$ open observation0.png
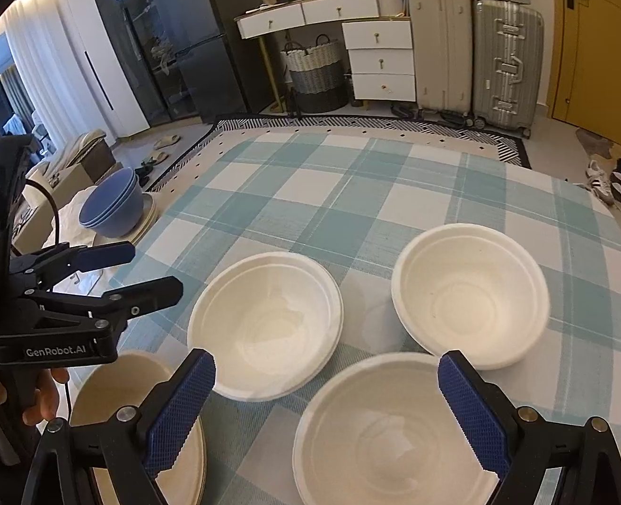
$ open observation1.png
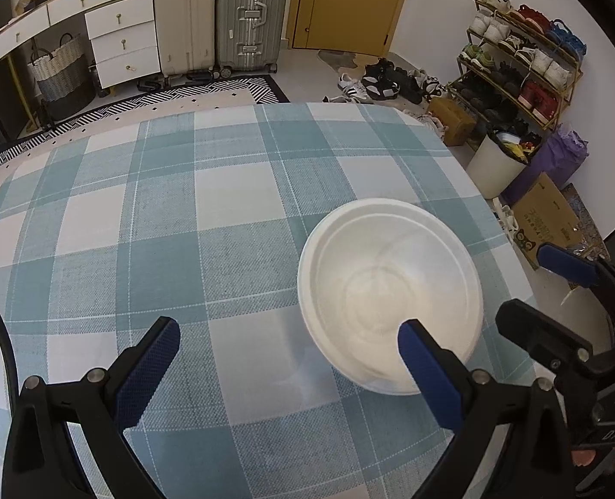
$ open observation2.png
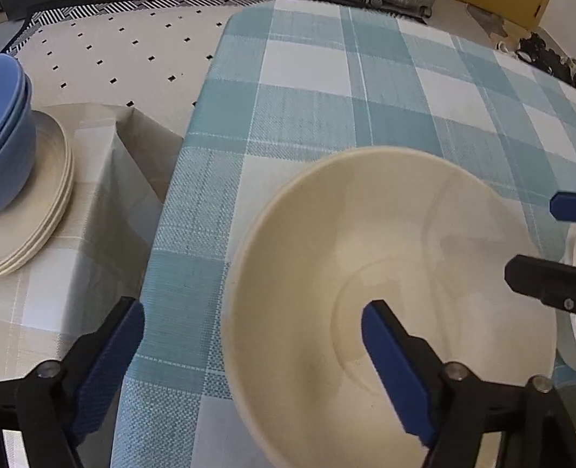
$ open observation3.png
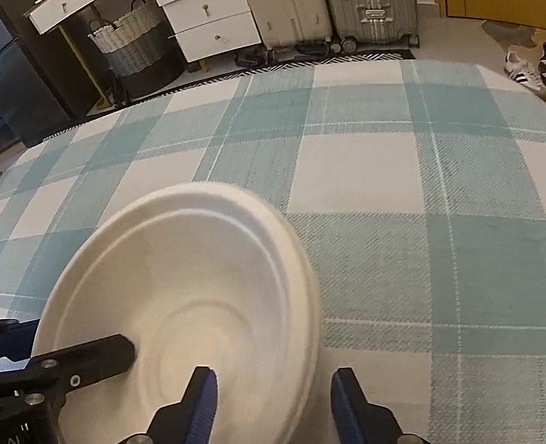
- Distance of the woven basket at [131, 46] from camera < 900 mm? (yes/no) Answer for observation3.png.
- No
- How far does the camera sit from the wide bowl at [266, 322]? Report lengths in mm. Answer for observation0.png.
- 276 mm
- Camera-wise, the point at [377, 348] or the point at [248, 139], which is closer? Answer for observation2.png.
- The point at [377, 348]
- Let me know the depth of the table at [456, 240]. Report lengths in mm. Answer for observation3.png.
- 170 mm
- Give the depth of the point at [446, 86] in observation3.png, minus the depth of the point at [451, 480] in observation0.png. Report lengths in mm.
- 113 mm
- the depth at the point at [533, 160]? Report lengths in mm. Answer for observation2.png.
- 300 mm
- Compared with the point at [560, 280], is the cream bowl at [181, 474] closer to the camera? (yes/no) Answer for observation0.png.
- Yes
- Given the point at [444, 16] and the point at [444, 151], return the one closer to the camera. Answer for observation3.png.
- The point at [444, 151]
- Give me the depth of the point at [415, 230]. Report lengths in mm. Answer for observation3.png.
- 180 mm
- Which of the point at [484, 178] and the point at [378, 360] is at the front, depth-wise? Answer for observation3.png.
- The point at [378, 360]
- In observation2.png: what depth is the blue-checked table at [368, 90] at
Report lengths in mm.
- 302 mm
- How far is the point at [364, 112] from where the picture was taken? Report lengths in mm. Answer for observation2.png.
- 285 mm
